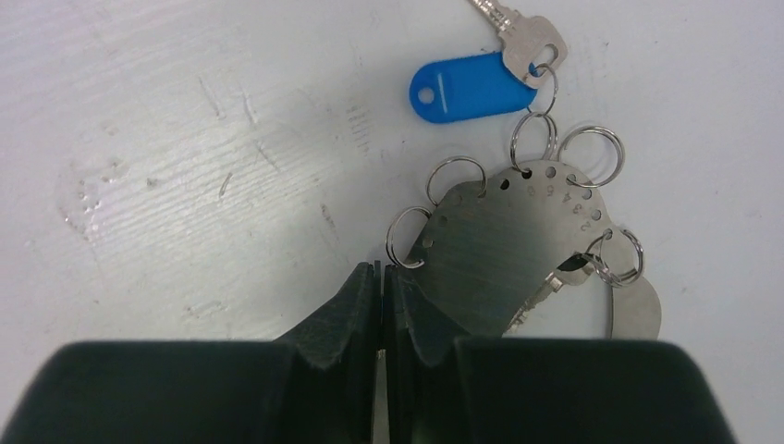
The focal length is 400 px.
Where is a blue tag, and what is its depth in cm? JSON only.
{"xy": [464, 88], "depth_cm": 14.4}
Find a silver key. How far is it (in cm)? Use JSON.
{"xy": [529, 34], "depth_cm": 14.7}
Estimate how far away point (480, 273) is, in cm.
15.5
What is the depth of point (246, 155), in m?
0.141
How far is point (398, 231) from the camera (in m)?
0.154
